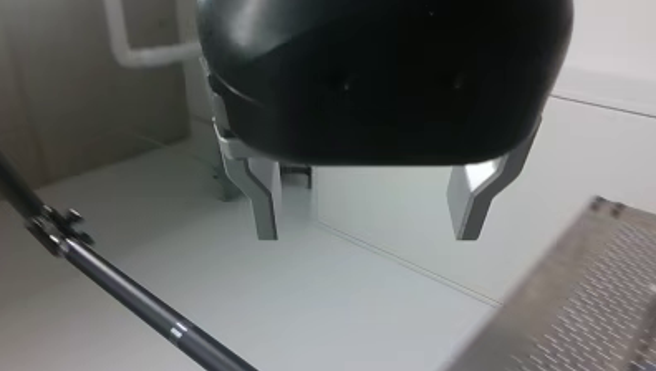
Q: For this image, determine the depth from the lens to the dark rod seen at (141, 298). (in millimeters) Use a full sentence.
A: Seen from the camera, the dark rod seen at (141, 298) lies at a depth of 594 millimeters.
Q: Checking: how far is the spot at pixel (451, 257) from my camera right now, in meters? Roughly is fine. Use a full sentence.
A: Looking through the camera, the spot at pixel (451, 257) is about 1.62 meters away.
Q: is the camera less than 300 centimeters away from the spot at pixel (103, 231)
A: Yes.
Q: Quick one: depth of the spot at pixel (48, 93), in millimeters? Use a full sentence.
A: Measured from the camera, the spot at pixel (48, 93) is 2165 millimeters away.
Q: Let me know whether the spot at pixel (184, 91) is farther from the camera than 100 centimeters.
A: Yes.
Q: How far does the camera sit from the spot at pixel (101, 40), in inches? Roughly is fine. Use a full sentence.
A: The spot at pixel (101, 40) lies at roughly 90 inches from the camera.
